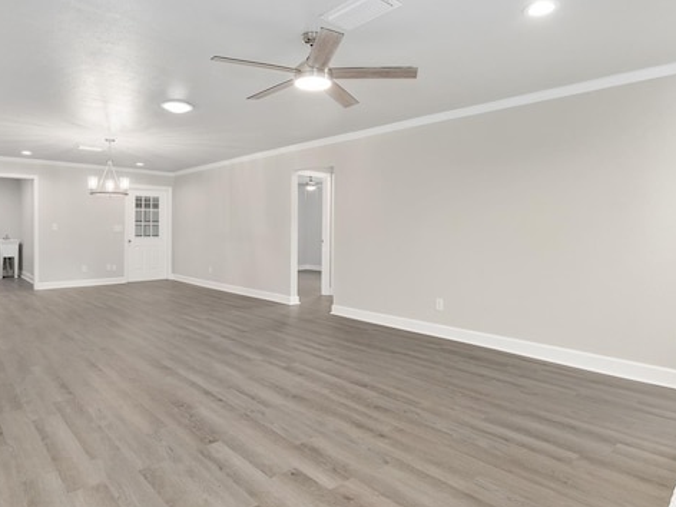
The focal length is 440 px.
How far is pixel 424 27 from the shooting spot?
285cm

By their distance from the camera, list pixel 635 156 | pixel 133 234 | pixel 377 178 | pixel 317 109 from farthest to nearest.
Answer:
pixel 133 234 > pixel 377 178 > pixel 317 109 > pixel 635 156

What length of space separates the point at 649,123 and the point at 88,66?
466 centimetres

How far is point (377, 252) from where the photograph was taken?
5.92m

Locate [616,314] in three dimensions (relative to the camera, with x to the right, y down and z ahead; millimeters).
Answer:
(2425, 525, 4108)

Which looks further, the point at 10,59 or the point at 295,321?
the point at 295,321

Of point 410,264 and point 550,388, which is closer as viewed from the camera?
point 550,388

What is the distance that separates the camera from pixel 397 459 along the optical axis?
2547 millimetres

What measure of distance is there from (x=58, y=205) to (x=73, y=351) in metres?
5.37

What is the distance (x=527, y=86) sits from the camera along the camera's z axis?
418 centimetres

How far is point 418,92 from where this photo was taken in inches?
168

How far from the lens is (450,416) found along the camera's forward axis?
10.3ft

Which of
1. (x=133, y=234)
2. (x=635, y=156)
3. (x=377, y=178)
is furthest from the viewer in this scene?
(x=133, y=234)

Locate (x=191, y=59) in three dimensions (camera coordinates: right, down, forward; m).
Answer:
(-1.13, -1.50, 3.23)

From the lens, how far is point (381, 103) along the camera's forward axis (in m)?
4.62

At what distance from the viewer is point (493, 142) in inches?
188

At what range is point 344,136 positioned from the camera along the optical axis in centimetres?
618

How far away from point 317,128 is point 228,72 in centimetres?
228

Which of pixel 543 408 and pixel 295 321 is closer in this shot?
pixel 543 408

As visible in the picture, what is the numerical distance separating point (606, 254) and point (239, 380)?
3413 mm

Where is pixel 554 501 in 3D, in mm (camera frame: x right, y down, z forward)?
(1017, 1174, 2233)

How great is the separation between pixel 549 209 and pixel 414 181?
1.58 m

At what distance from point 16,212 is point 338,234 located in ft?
28.4
